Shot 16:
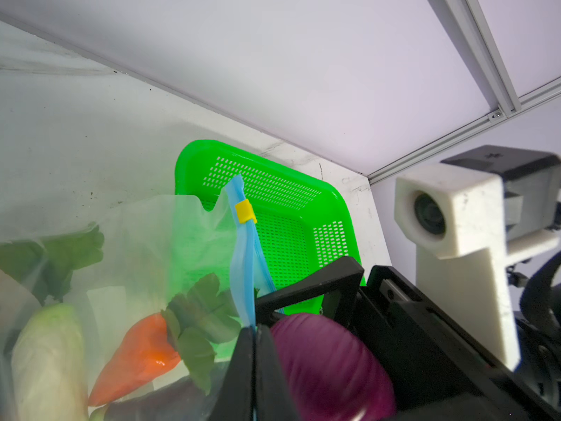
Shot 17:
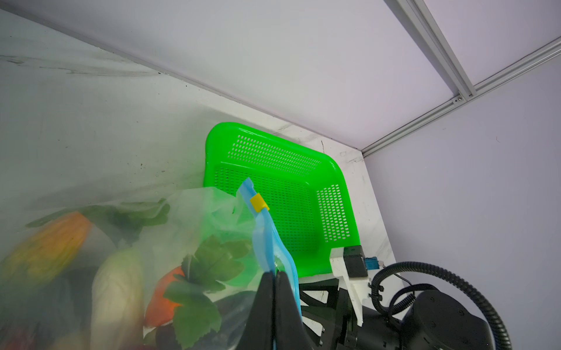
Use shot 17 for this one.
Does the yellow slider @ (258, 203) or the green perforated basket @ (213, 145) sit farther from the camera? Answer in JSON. {"value": "green perforated basket"}
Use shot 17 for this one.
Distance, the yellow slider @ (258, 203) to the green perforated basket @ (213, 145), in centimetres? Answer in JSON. {"value_cm": 24.2}
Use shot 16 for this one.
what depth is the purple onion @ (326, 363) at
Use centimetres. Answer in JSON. {"value_cm": 10.6}
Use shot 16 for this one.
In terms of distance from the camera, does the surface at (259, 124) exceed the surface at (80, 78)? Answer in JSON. {"value": true}
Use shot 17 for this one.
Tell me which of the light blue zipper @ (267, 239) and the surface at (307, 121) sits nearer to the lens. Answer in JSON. {"value": "light blue zipper @ (267, 239)"}
